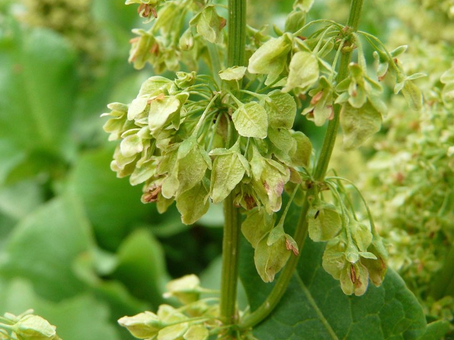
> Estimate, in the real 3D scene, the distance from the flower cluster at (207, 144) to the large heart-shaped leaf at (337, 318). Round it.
around 2 in
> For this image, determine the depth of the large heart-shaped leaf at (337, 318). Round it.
around 7 in
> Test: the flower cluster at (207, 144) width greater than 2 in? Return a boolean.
false
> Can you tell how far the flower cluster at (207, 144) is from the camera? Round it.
around 6 in
